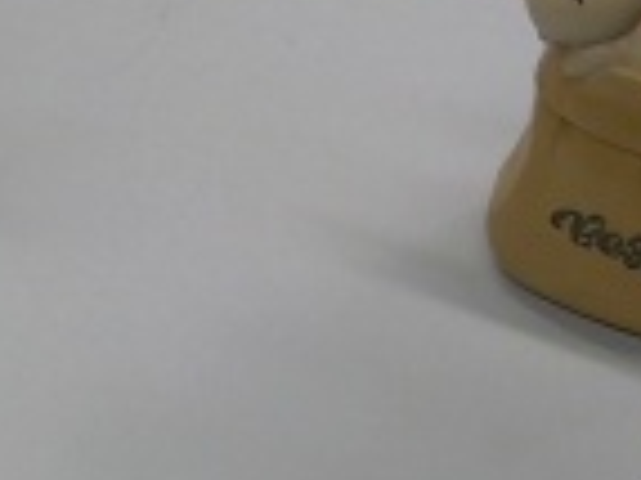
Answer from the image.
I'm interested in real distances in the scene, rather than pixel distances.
* **line length the point at 616,159 to the point at 401,78:** 0.147 m.
* **the point at 374,437–the point at 69,15 distance:** 0.265 m.
* **the point at 441,329 distance from viewpoint:** 0.283 m.
* **farther one between the point at 616,159 and the point at 105,123:** The point at 105,123.
* **the point at 51,365 ↔ the point at 105,123 distance:** 0.125 m.
* **the point at 374,437 depth:** 0.254 m.
* **the point at 401,78 vs the point at 51,365 nearer:** The point at 51,365.
* **the point at 69,15 camera distance:** 0.430 m.
